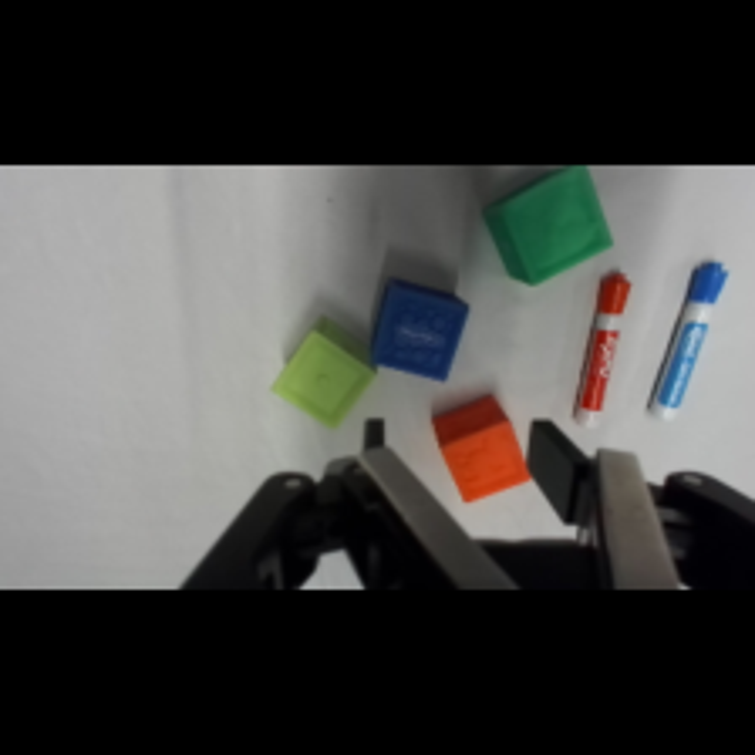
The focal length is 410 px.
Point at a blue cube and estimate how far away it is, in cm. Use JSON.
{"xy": [419, 328], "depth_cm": 28.1}
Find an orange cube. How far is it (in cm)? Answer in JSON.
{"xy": [480, 446], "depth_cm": 31.2}
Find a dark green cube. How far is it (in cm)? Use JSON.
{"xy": [547, 224], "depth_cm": 25.9}
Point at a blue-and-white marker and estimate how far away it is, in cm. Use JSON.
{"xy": [685, 335], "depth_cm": 32.3}
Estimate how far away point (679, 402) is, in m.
0.339
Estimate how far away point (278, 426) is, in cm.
36.0
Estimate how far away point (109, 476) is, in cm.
37.7
